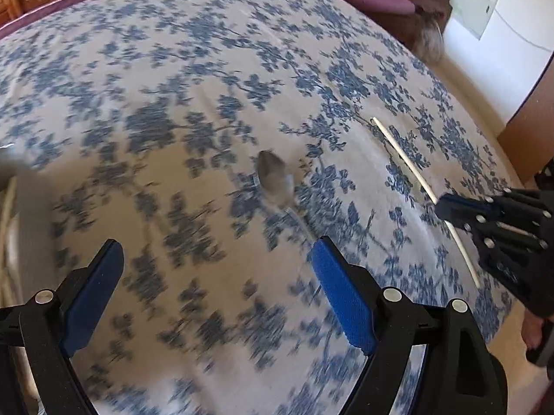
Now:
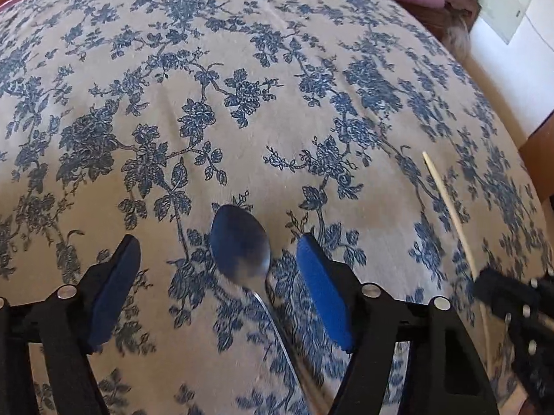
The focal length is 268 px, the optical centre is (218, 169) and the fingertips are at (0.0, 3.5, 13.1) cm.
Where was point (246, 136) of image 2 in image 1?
[265, 116]
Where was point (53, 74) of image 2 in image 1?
[102, 79]
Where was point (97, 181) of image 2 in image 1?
[164, 149]
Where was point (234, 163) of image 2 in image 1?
[260, 132]
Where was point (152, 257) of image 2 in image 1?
[214, 193]
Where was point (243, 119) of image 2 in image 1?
[261, 106]
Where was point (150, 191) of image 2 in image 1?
[206, 152]
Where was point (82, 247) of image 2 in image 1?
[160, 192]
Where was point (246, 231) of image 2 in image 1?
[276, 168]
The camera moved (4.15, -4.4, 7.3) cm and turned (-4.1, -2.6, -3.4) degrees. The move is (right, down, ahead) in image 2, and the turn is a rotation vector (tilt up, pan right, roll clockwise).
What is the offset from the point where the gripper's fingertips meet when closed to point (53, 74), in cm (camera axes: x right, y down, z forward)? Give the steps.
Same point in image 1: (102, 79)
Lens distortion: too large to triangulate
Estimated depth ≈ 21.5 cm
Right of the camera ≈ -16.2 cm
Down from the camera ≈ -9.3 cm
Offset = (right, down, depth) - fingertips = (-16.2, -9.3, 21.5) - (0.0, 3.5, 13.1) = (-16.2, -12.8, 8.4) cm
Would closing now pinch that exact spot? no
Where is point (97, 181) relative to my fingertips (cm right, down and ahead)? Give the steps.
Same point in image 1: (164, 149)
Lens distortion: too large to triangulate
Estimated depth ≈ 15.8 cm
Right of the camera ≈ -7.7 cm
Down from the camera ≈ 0.8 cm
Offset = (right, down, depth) - fingertips = (-7.7, 0.8, 15.8) - (0.0, 3.5, 13.1) = (-7.7, -2.7, 2.7) cm
Would closing now pinch that exact spot? no
